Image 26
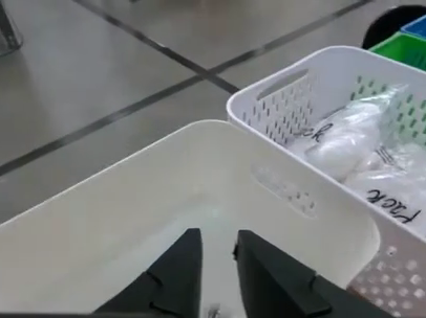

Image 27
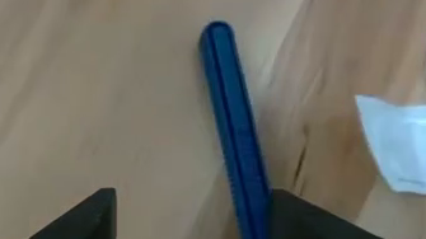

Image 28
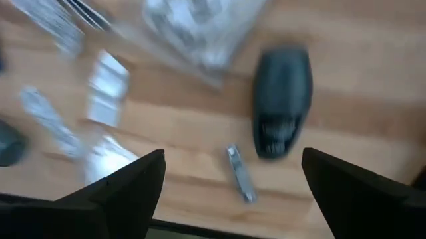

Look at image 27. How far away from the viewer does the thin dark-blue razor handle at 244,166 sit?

The camera is 11.8 cm from the thin dark-blue razor handle at 244,166.

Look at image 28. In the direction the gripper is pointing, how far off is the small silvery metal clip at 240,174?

About 11.0 cm.

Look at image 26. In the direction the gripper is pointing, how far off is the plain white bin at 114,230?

11.8 cm more.

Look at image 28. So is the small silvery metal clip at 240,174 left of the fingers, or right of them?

I'm going with right.

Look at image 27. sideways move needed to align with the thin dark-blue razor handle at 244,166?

I'd say 1.6 cm to the right.

